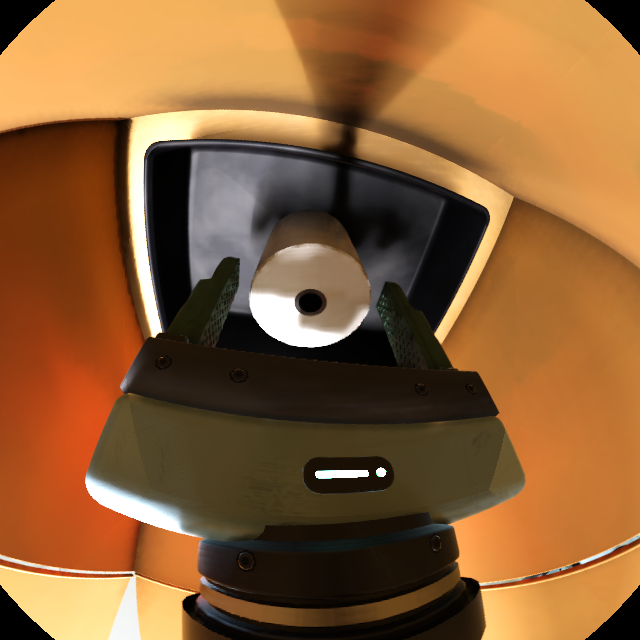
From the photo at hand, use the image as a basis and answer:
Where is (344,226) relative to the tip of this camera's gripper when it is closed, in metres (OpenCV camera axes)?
(0.024, -0.052, 0.038)

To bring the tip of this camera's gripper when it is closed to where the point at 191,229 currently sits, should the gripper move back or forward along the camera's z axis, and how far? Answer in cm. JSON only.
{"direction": "forward", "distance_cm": 2.9}

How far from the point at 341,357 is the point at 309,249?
0.408 feet

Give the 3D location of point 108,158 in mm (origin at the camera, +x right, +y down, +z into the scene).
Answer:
(-173, -132, 121)

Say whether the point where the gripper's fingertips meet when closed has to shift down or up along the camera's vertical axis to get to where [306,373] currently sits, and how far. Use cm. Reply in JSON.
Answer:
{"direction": "down", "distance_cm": 3.7}

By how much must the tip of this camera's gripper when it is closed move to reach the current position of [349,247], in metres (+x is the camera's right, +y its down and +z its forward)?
(0.021, -0.018, -0.015)

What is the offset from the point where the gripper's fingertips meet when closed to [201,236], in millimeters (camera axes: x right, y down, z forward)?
(-94, -47, 34)

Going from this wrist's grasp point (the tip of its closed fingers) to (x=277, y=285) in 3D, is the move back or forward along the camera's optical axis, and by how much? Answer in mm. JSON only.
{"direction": "back", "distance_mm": 22}

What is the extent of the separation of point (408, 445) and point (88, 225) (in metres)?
0.239

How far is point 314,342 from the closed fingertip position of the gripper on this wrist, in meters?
0.037

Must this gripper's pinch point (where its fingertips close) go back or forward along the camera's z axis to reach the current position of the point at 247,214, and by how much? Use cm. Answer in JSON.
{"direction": "forward", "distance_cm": 2.7}

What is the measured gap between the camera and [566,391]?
111 mm

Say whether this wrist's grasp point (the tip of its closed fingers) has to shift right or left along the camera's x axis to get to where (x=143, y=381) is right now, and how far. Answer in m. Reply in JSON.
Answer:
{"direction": "left", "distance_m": 0.038}

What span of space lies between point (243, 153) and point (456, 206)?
16.7cm

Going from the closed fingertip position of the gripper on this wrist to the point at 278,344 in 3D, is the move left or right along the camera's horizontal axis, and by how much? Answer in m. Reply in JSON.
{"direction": "left", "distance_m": 0.032}

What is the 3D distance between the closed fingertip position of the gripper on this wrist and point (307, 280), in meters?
0.023

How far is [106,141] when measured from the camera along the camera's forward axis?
10.9 cm

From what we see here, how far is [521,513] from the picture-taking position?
10.9 centimetres

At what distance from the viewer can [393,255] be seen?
20.6 centimetres

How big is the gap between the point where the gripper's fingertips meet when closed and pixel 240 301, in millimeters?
104
